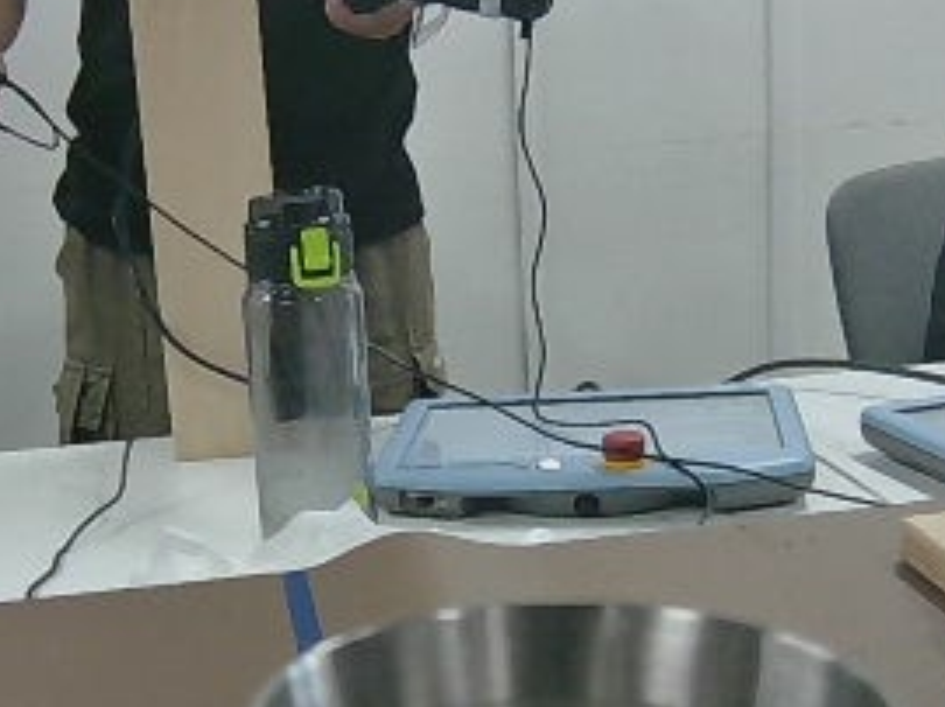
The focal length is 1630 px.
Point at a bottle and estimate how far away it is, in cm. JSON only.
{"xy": [302, 299], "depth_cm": 89.5}
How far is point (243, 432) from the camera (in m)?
1.282
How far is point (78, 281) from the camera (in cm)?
168.7
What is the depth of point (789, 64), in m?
2.649
